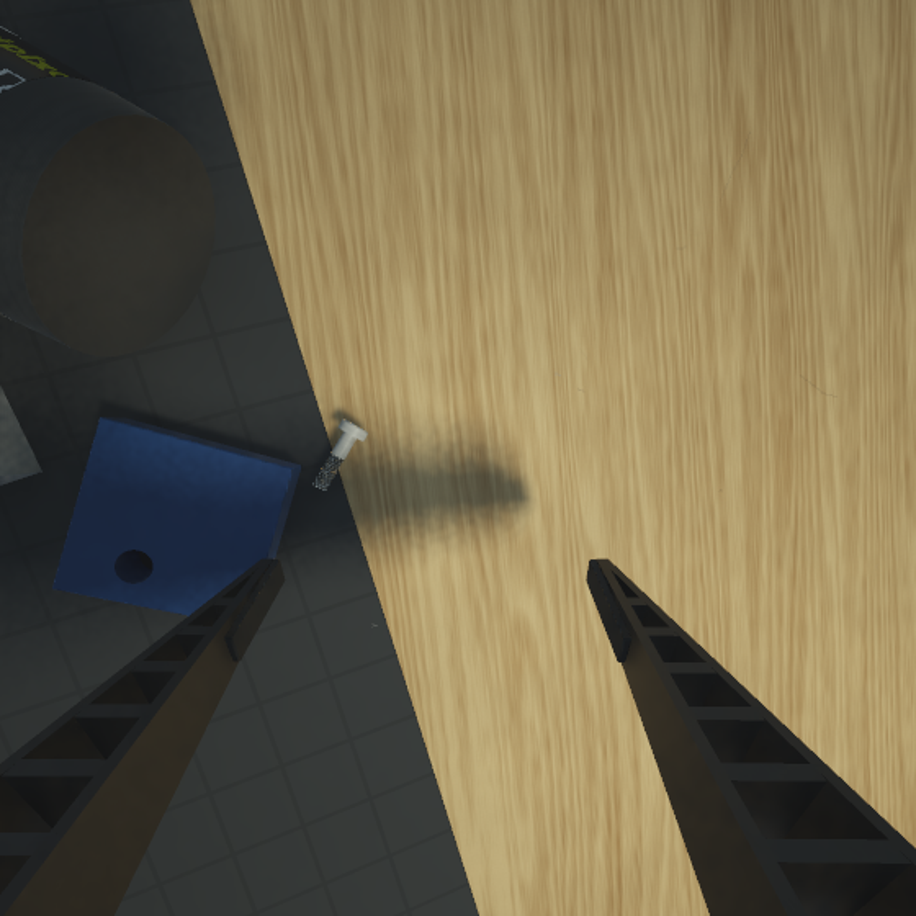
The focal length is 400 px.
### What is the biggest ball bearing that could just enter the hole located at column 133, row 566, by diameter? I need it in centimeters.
1.2cm

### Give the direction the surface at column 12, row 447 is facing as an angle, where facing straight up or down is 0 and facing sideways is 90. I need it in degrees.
90°

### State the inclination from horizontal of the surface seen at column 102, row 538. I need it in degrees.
0°

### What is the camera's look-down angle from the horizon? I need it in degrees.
80°

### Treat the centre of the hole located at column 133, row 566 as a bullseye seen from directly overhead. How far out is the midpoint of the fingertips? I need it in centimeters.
10.6cm

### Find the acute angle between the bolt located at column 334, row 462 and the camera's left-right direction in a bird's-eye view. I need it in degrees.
59°

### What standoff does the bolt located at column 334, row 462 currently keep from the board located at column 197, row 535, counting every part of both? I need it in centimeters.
0.7cm

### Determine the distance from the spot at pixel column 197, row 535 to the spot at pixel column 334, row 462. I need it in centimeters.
5.5cm

